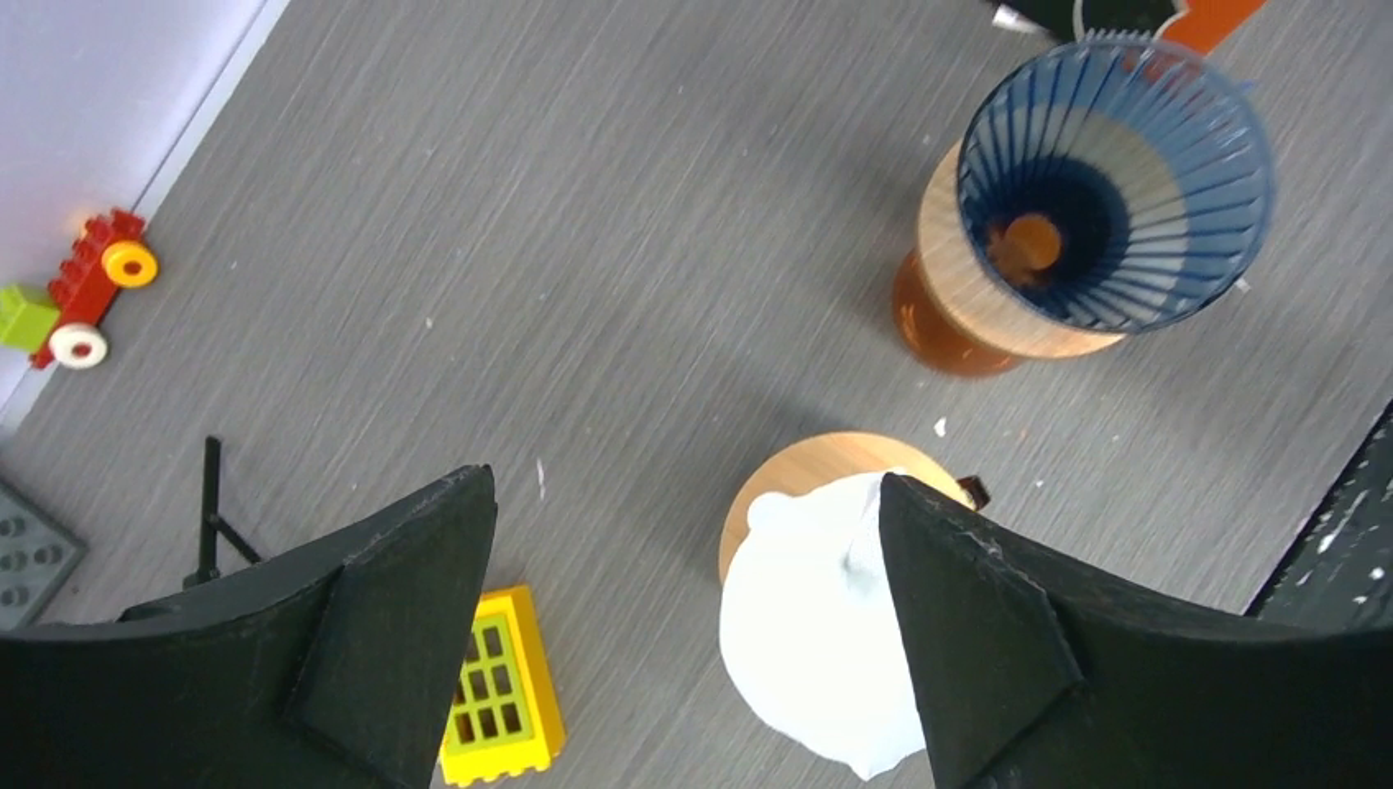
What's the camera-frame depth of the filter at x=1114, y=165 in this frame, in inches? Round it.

10

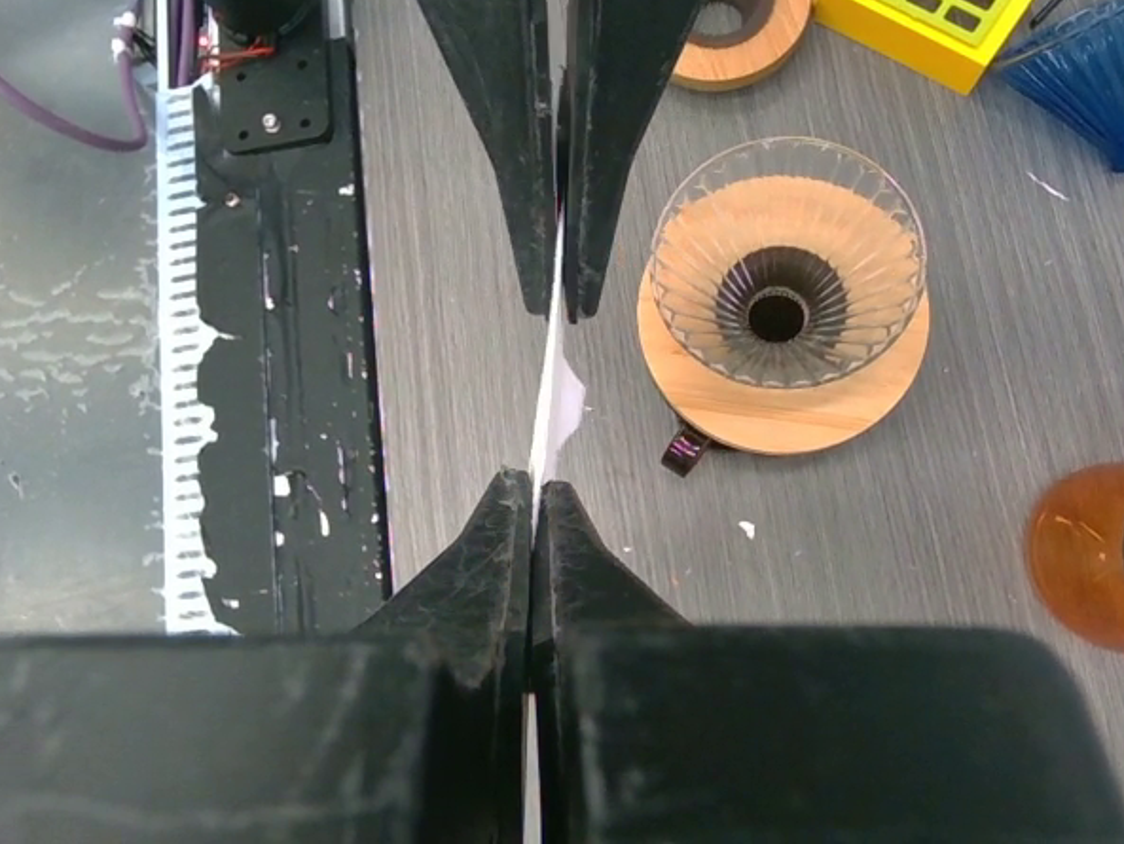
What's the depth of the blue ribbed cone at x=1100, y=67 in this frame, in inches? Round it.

15

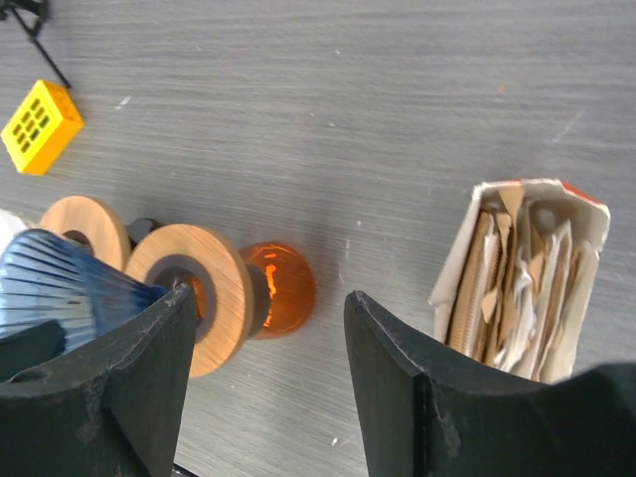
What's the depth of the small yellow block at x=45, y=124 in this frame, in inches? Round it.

20

